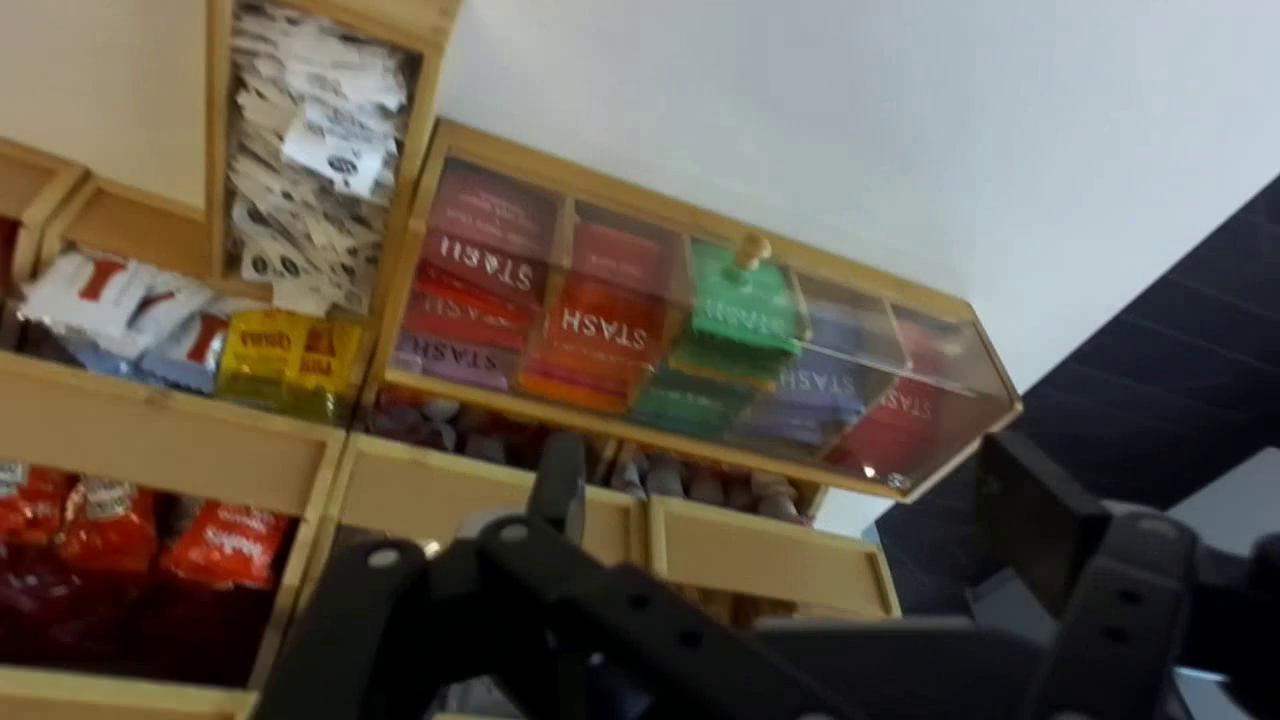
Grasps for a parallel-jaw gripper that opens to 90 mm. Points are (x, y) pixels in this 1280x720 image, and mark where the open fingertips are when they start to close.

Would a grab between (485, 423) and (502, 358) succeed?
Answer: Yes

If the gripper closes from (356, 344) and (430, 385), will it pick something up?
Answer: No

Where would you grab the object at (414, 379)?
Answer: [[363, 383], [426, 347]]

